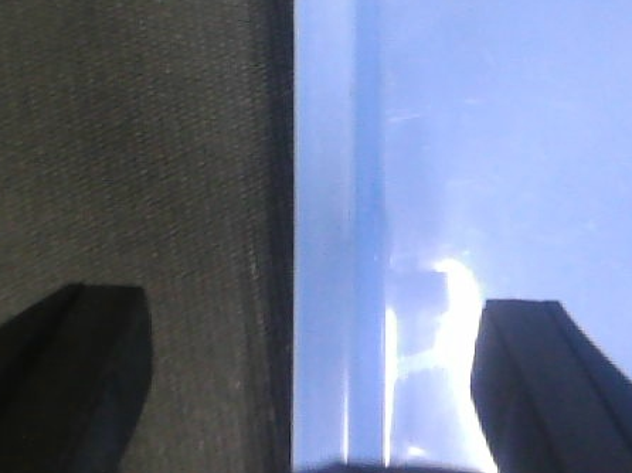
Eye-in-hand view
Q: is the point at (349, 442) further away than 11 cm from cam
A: Yes.
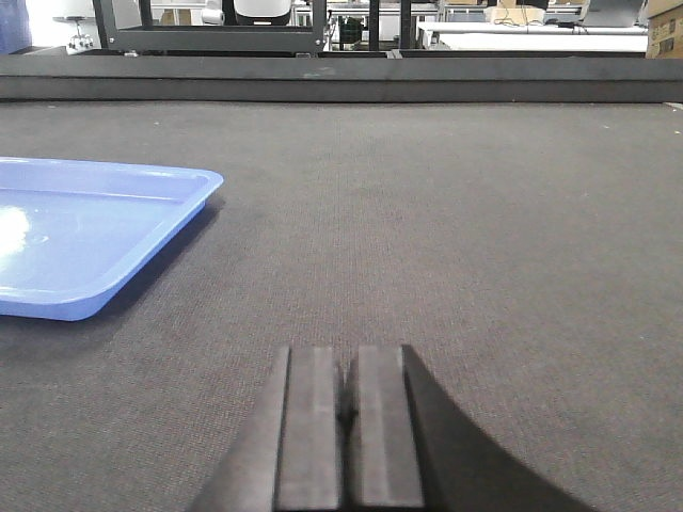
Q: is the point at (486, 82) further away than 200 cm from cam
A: No.
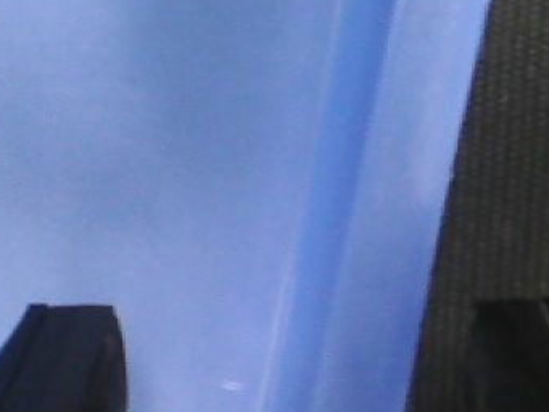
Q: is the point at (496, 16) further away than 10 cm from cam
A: Yes.
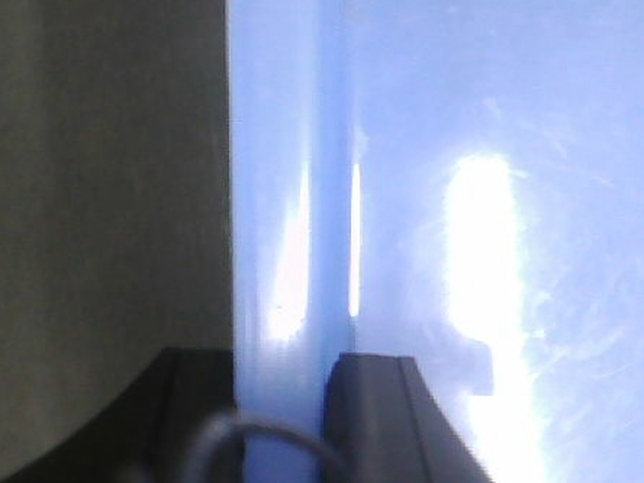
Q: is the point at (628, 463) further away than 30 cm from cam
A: No.
